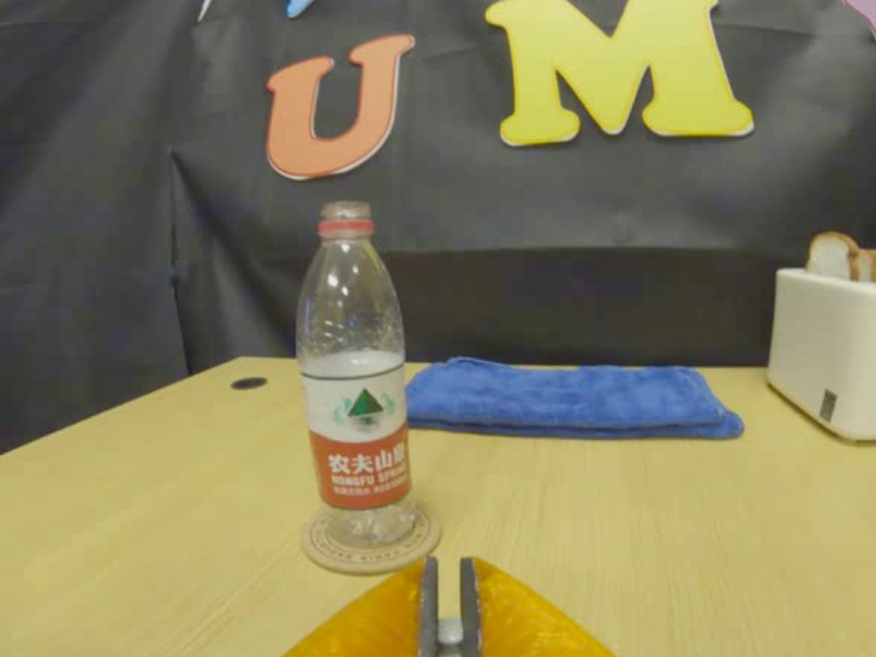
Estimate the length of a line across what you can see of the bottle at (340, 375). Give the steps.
Actual size ~ 5.9 cm
Edge pixels: (301, 379), (404, 370)
Size in pixels = sqrt((404 - 301)**2 + (379 - 370)**2) = 103 px
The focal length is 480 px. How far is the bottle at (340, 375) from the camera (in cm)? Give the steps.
Depth = focal length * actual size / size in pixels = 480 * 5.9 / 103 = 27.5 cm
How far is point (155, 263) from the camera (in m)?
0.85
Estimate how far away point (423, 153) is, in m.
0.70
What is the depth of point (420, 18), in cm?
67.2
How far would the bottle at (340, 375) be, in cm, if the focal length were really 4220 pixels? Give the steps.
Depth = focal length * actual size / size in pixels = 4220 * 5.9 / 103 = 241.7 cm
